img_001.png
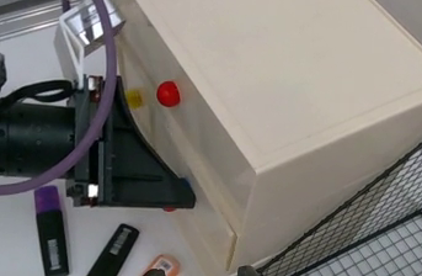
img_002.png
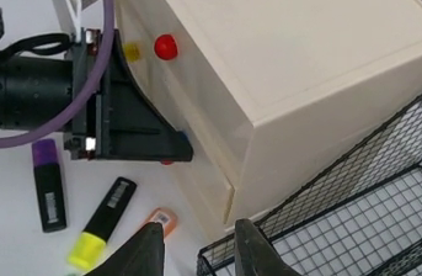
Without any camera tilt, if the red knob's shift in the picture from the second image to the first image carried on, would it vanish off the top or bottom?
bottom
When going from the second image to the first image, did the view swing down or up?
up
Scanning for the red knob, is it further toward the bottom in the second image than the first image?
no
